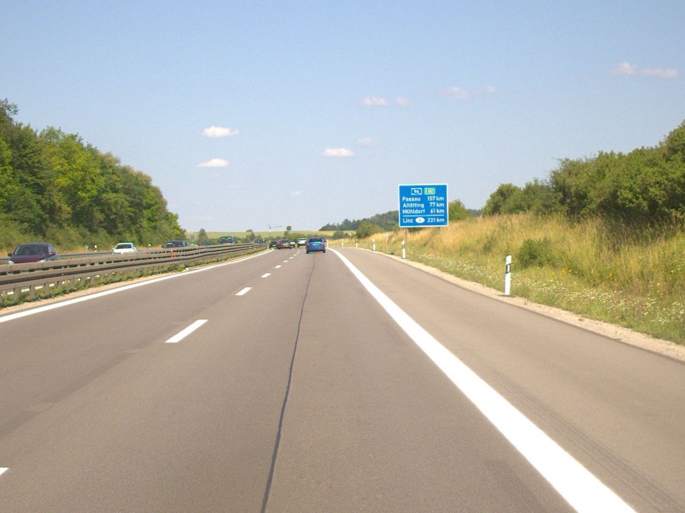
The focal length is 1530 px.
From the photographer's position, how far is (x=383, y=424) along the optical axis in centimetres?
1236

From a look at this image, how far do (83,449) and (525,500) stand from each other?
11.5 feet

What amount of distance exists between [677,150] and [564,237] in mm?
11318

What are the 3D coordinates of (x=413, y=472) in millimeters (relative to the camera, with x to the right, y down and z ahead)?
(457, 1385, 9906)

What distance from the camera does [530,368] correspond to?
17587 mm

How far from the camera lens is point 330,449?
35.7ft

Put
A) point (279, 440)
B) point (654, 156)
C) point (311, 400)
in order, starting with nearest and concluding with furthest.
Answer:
point (279, 440) < point (311, 400) < point (654, 156)

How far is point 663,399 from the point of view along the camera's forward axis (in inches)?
564

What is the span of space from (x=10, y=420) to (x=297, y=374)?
186 inches

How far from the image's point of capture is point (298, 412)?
13.2m

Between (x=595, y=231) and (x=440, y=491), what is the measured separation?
47546mm

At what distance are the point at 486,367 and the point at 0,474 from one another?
8.84 m

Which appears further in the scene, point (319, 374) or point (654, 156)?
point (654, 156)

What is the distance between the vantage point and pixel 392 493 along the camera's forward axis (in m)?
9.09

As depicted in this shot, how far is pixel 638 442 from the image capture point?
1140 centimetres

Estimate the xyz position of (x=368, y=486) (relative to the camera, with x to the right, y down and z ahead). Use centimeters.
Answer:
(16, 138, 922)

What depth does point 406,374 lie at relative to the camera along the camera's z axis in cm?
1671

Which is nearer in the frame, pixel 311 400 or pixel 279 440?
pixel 279 440

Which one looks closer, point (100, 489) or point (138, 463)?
point (100, 489)

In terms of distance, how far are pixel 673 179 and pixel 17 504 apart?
34844mm

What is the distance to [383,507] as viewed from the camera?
861 cm

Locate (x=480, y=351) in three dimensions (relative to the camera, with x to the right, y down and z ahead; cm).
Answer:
(181, 123, 2015)

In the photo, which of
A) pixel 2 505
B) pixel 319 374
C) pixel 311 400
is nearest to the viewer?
pixel 2 505
